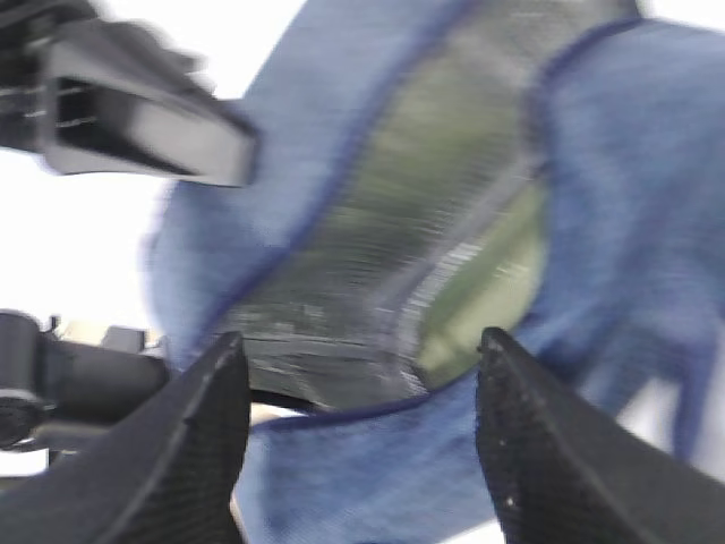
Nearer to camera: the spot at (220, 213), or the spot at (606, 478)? the spot at (606, 478)
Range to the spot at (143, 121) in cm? 20.0cm
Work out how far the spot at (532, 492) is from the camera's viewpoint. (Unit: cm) 8.6cm
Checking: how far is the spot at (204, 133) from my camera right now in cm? 19.0cm
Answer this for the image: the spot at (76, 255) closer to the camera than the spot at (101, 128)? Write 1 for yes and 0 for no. 0
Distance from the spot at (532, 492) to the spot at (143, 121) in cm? 17.6cm
